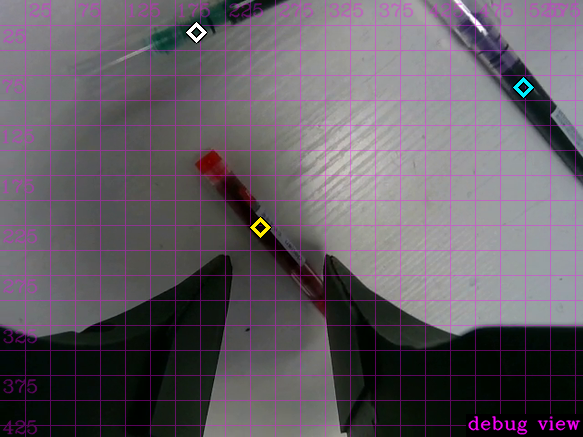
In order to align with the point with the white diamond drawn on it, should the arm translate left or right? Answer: left
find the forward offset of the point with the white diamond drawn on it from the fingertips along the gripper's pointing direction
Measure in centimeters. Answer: 4.8 centimeters
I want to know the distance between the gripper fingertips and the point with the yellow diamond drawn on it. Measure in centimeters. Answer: 1.7 centimeters
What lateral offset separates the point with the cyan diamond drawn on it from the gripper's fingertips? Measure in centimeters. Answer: right 10.1 centimeters
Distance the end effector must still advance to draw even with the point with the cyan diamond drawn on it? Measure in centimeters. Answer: 5.5 centimeters
